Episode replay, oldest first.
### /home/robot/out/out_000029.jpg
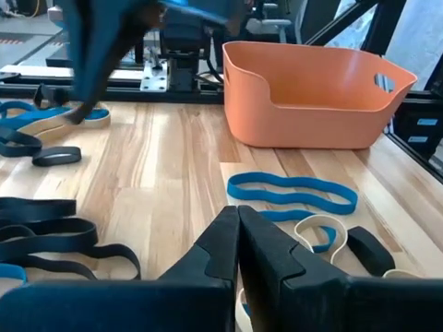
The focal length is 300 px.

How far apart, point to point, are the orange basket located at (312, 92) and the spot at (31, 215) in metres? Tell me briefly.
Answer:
0.509 metres or so.
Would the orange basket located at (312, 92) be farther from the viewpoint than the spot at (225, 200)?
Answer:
yes
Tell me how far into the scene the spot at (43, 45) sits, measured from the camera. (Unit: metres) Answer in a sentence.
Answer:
Its depth is about 3.815 metres.
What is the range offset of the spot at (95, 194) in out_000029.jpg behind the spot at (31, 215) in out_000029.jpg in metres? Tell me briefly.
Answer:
Roughly 0.061 metres farther from the camera.
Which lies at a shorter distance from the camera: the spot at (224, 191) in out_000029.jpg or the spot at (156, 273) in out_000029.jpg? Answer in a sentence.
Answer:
The spot at (156, 273) in out_000029.jpg is closer to the camera.
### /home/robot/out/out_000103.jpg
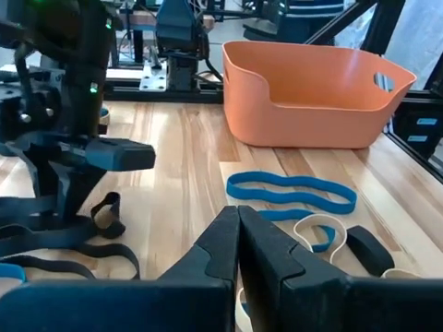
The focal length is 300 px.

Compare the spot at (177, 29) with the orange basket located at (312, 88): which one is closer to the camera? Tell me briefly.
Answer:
Should be the spot at (177, 29).
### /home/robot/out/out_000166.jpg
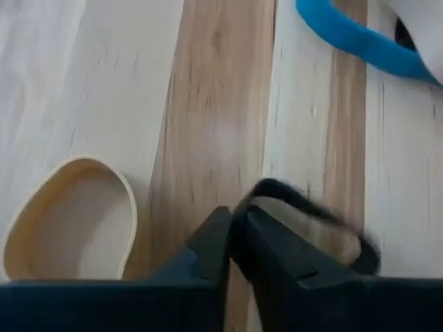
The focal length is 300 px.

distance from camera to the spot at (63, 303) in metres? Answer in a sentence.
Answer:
The spot at (63, 303) sits about 0.034 metres away.
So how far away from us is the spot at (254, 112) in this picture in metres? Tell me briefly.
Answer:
Maybe 0.130 metres.
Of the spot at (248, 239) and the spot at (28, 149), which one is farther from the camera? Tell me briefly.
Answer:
Probably the spot at (28, 149).
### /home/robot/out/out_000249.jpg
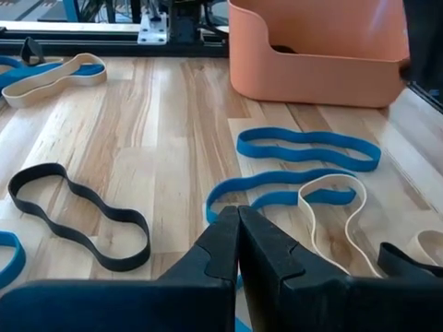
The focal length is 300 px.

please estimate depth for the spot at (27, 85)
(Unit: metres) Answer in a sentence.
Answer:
It's 0.397 metres away.
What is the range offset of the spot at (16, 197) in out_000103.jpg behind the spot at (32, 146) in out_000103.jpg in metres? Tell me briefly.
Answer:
by 0.069 metres
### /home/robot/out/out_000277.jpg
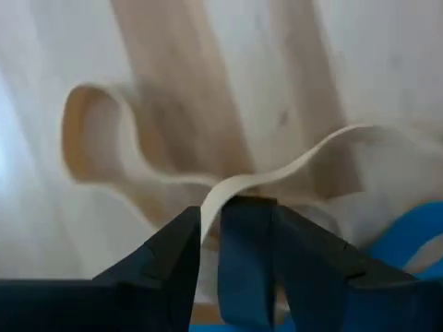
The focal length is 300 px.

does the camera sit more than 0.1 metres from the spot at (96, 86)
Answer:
yes
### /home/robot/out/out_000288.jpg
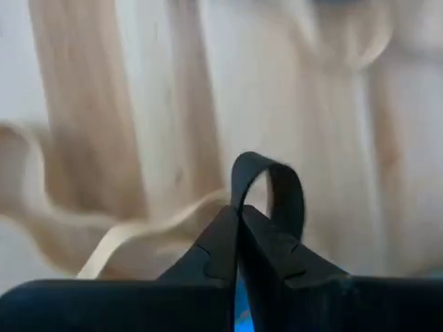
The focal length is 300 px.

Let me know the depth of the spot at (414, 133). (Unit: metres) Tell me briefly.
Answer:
0.178 metres, roughly.
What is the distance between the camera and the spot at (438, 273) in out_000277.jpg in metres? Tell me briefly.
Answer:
Depth: 0.127 metres.
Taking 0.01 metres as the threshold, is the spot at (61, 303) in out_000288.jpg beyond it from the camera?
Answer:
yes
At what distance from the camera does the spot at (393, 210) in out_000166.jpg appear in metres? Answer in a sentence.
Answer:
The depth is 0.126 metres.
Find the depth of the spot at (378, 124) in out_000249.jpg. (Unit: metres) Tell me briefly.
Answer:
0.402 metres or so.
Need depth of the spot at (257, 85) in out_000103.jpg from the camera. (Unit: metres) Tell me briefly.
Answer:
Maybe 0.396 metres.
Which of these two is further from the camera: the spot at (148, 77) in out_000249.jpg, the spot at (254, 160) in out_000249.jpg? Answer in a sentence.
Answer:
The spot at (148, 77) in out_000249.jpg is further away.
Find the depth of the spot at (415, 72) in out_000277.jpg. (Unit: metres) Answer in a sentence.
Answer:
The camera is 0.124 metres from the spot at (415, 72) in out_000277.jpg.
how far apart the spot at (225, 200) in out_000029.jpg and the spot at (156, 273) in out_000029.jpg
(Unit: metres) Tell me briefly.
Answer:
Straight line: 0.125 metres.
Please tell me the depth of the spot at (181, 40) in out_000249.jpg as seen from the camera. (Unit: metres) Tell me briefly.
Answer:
Roughly 0.524 metres from the viewpoint.
